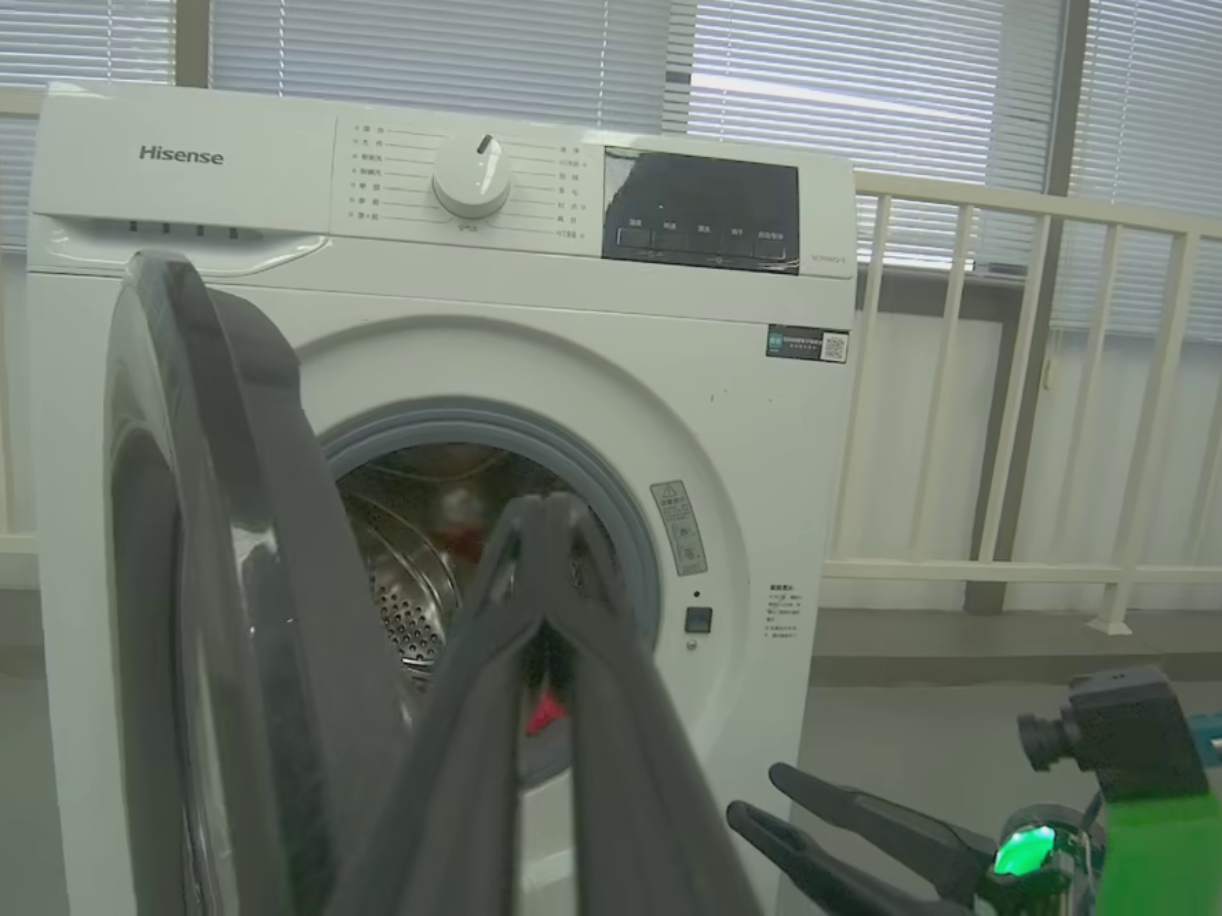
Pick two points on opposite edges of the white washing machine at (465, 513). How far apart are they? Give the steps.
True size ≈ 58.4 cm
Edge pixels: (38, 497), (829, 527)
Size in the image = √((829 - 38)² + (527 - 497)²) = 792 px
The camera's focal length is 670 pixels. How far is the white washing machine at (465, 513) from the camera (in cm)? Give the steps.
Distance = focal length × true size / size in the image = 670 × 58.4 / 792 = 49.4 cm
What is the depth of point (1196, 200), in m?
1.474
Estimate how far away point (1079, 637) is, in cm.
153.8
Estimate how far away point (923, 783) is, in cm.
110.8
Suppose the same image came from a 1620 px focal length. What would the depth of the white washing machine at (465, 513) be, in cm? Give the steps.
Distance = focal length × true size / size in the image = 1620 × 58.4 / 792 = 119.5 cm
